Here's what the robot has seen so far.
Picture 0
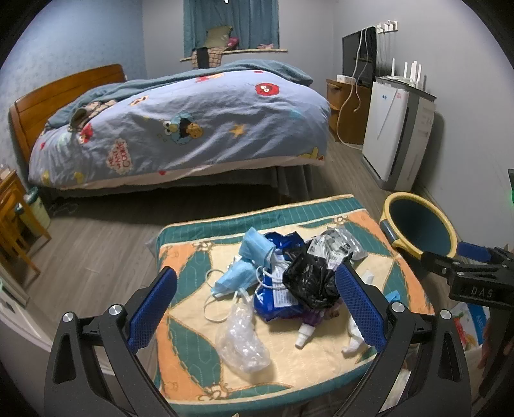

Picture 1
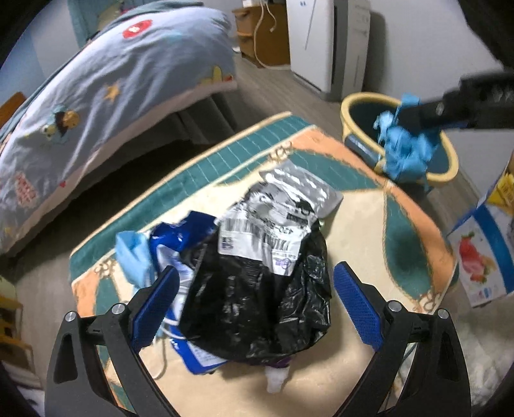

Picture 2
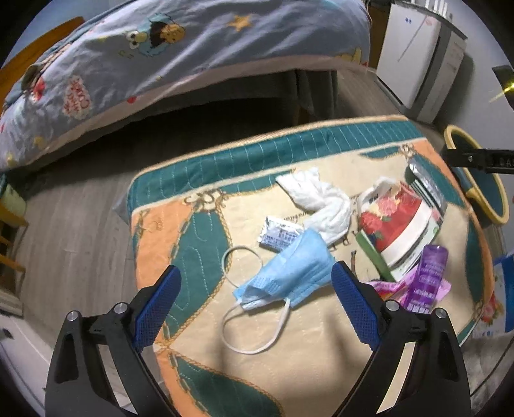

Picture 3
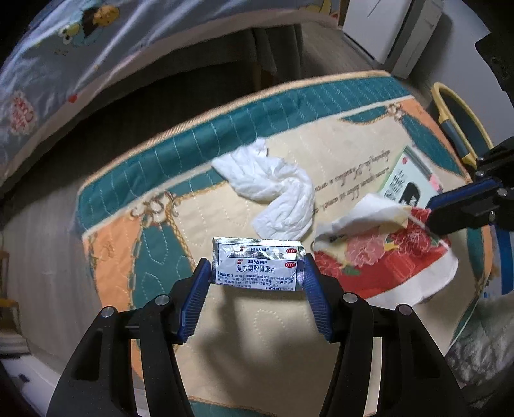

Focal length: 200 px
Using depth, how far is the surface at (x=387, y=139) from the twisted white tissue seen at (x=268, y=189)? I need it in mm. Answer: about 164 millimeters
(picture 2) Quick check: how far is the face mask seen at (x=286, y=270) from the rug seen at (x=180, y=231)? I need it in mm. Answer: about 123 millimeters
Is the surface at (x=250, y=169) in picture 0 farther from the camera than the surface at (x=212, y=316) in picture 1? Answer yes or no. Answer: yes
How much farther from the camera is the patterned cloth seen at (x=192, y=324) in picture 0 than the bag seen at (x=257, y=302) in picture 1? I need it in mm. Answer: 161 millimeters
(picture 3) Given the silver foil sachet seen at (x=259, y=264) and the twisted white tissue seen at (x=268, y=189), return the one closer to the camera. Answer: the silver foil sachet
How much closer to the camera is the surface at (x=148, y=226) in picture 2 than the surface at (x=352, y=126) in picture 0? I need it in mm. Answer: 1111 millimeters
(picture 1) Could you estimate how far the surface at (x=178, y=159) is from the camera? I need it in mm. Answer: about 664 millimeters
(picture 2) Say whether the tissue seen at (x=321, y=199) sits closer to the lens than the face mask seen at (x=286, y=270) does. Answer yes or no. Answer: no
